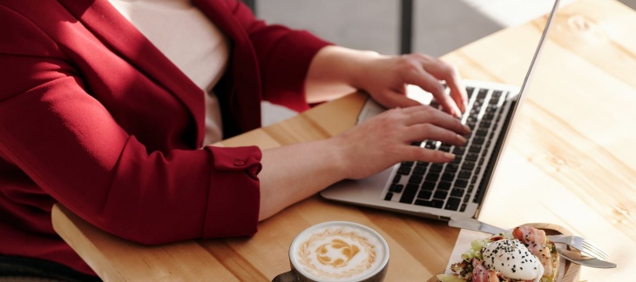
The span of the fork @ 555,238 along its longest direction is 0.6 feet.
